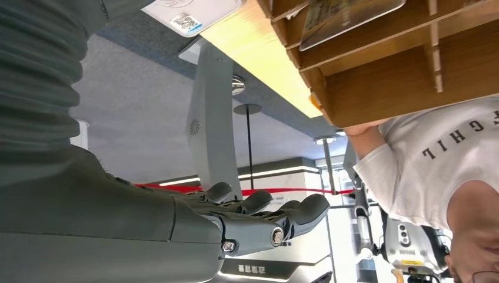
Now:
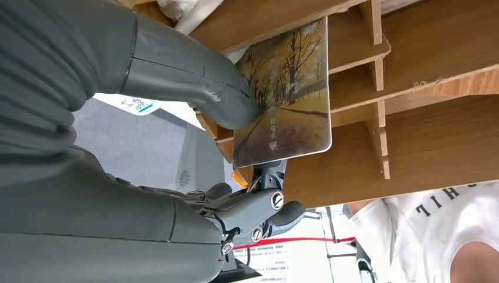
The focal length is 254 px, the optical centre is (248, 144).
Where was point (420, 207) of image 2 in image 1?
[426, 151]
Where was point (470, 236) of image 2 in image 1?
[470, 176]
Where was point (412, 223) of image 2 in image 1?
[417, 166]
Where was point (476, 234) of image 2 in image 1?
[477, 174]
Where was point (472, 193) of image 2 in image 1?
[478, 136]
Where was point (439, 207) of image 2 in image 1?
[445, 150]
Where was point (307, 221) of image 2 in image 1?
[307, 175]
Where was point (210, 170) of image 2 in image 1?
[219, 119]
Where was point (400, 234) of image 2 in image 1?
[404, 176]
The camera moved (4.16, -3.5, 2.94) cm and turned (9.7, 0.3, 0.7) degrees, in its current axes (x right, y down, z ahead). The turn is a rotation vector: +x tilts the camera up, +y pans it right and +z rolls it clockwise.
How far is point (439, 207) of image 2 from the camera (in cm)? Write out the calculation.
Match in image 1: (445, 150)
Lens distortion: small
With the camera's turn undone = (445, 150) rotated by (-9.7, -0.3, -0.7) degrees = (447, 191)
Disparity in y = 191 - 207 = -16 px
Pixels from centre = 191 - 144 = 47 px
Depth = (focal length * move down - pixels from centre * move ahead) / disparity = (254 * (-3.5) - 47 * 2.94) / (-16) = (-889 - 138.18) / (-16) = -1027.18 / (-16) = 64.2 cm
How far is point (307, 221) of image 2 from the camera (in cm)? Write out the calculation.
Match in image 1: (307, 175)
Lens distortion: small
With the camera's turn undone = (307, 175) rotated by (-9.7, -0.3, -0.7) degrees = (308, 219)
Disparity in y = 219 - 221 = -2 px, too small to triangulate
Depth by eye ≈ 536.6 cm
